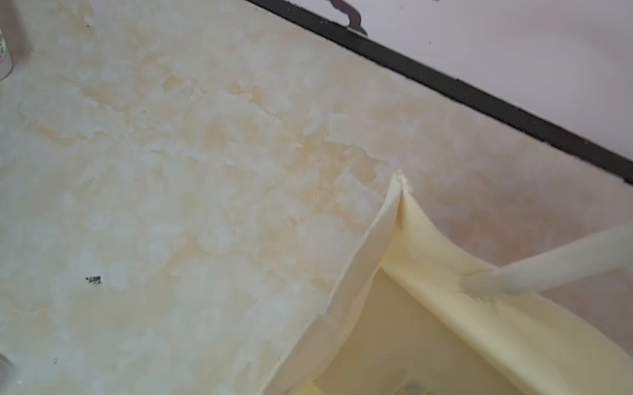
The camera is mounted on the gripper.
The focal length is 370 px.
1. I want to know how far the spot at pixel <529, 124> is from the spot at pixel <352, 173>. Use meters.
0.186 metres
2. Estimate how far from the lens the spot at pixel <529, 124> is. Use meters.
0.358 metres
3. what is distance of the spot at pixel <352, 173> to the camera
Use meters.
0.333 metres
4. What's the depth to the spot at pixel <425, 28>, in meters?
0.373 metres
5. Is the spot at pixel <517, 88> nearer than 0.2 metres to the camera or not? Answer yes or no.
No
